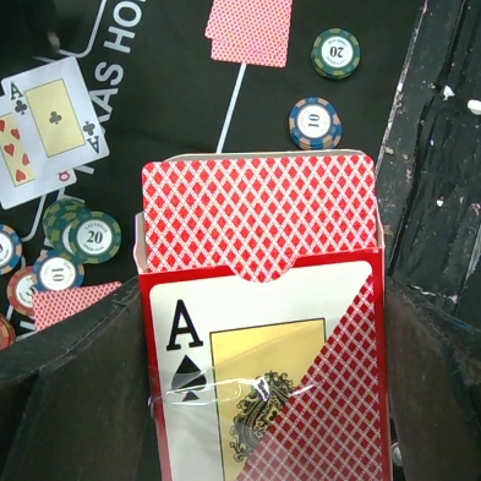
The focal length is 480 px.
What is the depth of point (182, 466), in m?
0.126
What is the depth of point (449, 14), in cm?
42.1
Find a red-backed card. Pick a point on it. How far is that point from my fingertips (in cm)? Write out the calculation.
Where the fingertips would meet: at (270, 285), depth ≈ 14.9 cm
Red-backed card: at (262, 293), depth ≈ 12.7 cm
Forward = object depth − fingertip depth = 12.7 − 14.9 = -2.2 cm
Right of the fingertips ≈ -0.2 cm
Down from the fingertips ≈ -0.1 cm
Straight-line distance = √(forward² + right² + down²) = √((-2.2)² + (-0.2)² + (-0.1)²) = 2.2 cm
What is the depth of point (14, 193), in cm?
38.5
